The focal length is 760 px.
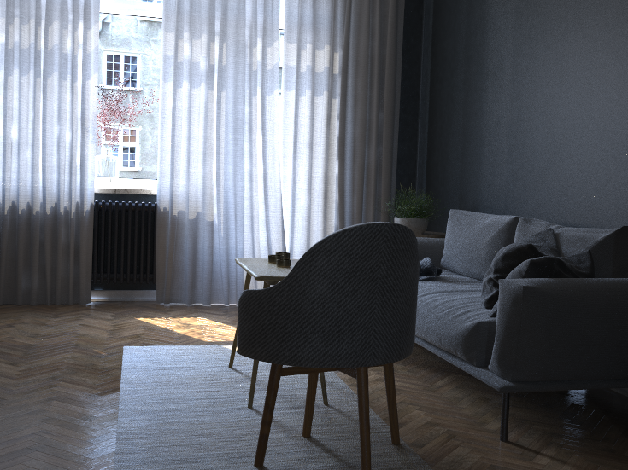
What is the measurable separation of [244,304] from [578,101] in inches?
92.6

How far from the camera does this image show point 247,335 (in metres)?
2.43

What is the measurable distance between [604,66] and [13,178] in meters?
3.91

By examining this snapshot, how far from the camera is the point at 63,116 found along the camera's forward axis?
5.32 meters

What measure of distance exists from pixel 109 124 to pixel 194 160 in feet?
2.22

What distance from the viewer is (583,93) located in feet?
12.6

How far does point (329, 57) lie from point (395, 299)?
3717 mm

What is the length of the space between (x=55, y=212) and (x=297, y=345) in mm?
3580

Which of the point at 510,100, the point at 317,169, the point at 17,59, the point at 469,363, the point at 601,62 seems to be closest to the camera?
the point at 469,363

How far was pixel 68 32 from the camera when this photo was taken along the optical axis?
532 centimetres

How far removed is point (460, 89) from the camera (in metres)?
5.35

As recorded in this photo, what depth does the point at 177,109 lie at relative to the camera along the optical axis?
5.49m

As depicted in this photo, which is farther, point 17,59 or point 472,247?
point 17,59

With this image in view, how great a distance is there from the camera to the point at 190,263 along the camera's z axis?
5589 mm

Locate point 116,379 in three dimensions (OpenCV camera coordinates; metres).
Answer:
(-0.89, 0.65, 3.49)

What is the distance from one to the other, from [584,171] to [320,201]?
241 centimetres

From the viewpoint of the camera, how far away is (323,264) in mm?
2291

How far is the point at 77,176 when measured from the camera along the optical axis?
543cm

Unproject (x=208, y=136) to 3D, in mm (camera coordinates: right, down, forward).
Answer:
(-766, -718, 5554)

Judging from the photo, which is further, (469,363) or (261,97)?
(261,97)

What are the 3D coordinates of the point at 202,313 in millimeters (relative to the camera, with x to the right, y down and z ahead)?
(-764, 541, 5272)

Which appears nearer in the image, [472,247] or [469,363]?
[469,363]

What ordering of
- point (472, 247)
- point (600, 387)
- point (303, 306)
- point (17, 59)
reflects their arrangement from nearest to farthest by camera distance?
point (303, 306)
point (600, 387)
point (472, 247)
point (17, 59)
